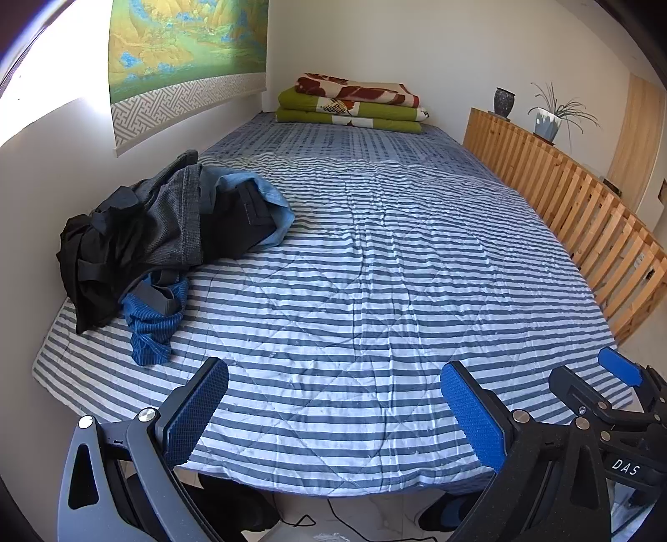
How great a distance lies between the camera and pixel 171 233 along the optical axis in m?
0.379

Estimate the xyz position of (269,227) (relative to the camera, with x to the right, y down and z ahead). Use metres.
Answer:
(-0.122, -0.106, 0.468)

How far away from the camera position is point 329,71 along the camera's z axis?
1.379 m

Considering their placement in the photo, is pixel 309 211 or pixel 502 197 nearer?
pixel 309 211

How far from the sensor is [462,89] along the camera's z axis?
52.33 inches

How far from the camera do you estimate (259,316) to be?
374 millimetres

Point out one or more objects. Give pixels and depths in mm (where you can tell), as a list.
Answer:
- vase (504, 101): 888 mm
- striped bed (375, 258): 476 mm
- potted plant (550, 121)
- scroll painting (184, 53)
- floor (317, 521)
- wooden slatted rail (575, 209)

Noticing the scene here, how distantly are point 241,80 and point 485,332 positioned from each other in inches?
62.71

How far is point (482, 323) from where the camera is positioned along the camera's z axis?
14.91 inches

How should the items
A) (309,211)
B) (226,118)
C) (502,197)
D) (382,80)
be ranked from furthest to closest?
1. (382,80)
2. (226,118)
3. (502,197)
4. (309,211)

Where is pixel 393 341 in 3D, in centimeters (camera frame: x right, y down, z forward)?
(8.5, 8.3, 35.5)

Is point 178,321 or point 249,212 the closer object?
point 178,321

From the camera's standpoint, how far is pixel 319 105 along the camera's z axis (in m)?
1.209

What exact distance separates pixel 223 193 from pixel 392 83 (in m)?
1.710

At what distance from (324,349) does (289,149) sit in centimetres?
86.9

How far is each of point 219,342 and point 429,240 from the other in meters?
0.455

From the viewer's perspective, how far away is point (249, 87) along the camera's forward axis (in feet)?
3.852

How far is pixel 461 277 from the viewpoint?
0.453m
